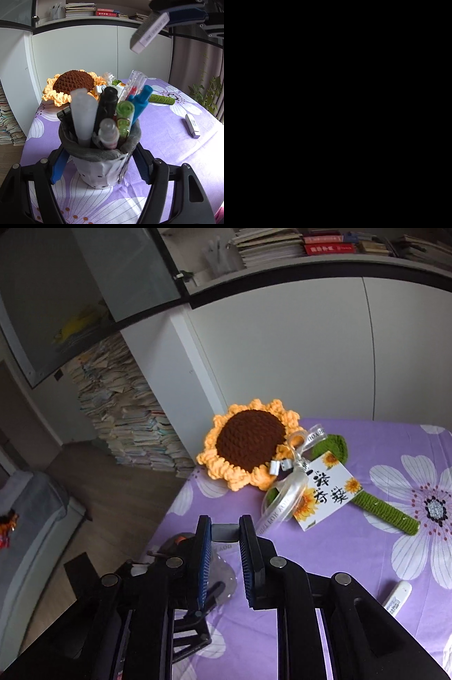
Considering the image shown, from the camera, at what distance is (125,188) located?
121 millimetres

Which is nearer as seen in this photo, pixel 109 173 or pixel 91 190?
pixel 109 173

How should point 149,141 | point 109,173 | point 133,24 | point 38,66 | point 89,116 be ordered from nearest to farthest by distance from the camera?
point 89,116
point 109,173
point 149,141
point 38,66
point 133,24

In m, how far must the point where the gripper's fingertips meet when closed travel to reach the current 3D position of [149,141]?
0.110

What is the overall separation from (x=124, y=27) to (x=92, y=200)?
78.5cm

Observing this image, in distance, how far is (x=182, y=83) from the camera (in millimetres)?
788

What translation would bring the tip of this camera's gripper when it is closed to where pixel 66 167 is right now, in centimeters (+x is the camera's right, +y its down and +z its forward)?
(-5.9, 5.4, 1.2)

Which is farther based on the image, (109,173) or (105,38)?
(105,38)

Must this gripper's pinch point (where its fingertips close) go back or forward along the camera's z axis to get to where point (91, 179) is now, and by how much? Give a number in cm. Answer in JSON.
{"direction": "back", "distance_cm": 3.7}

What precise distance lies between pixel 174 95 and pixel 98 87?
0.318 m

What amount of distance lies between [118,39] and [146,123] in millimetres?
579

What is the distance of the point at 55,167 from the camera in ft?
0.216

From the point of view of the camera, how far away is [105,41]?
1.772 ft

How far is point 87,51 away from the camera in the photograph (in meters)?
0.538

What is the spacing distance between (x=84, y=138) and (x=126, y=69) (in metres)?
0.710

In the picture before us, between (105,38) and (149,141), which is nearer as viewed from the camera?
(149,141)

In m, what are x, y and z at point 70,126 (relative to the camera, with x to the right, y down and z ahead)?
(-0.031, 0.011, 0.075)

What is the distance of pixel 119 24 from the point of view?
507mm

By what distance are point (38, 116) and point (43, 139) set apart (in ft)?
0.316

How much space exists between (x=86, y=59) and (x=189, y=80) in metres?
0.833

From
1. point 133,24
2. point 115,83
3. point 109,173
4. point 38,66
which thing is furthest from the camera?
point 133,24

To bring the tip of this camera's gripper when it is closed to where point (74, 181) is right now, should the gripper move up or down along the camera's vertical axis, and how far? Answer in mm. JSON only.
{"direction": "down", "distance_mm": 67}

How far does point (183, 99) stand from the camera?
35.4 centimetres

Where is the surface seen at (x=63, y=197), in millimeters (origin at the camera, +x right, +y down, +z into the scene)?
(-64, 119, 99)

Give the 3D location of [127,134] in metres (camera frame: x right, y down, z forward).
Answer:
(0.010, 0.015, 0.069)

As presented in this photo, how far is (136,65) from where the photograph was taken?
0.704 m

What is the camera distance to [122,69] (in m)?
0.684
